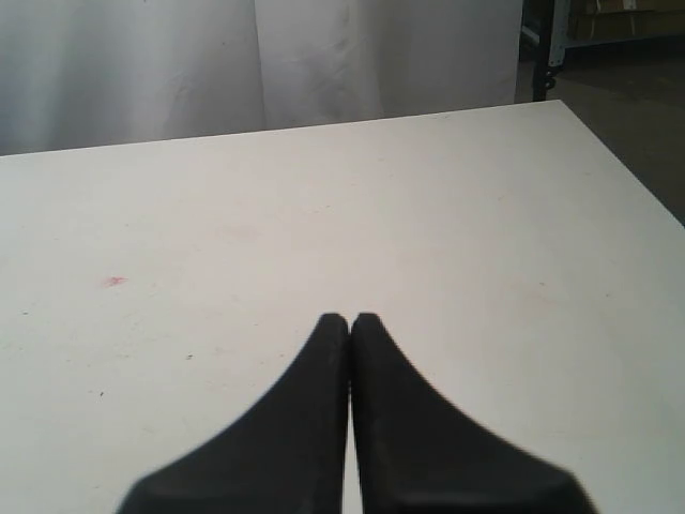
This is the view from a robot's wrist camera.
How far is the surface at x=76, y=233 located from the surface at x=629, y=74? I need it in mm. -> 2917 millimeters.
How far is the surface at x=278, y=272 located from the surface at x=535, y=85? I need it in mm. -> 699 millimeters.
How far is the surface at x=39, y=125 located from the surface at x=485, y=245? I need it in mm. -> 715 millimeters.
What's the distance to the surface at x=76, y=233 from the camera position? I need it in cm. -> 51.6 centimeters.
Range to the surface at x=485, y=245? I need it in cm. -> 44.2 centimeters.
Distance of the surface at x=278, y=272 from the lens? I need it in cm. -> 43.8 centimeters.
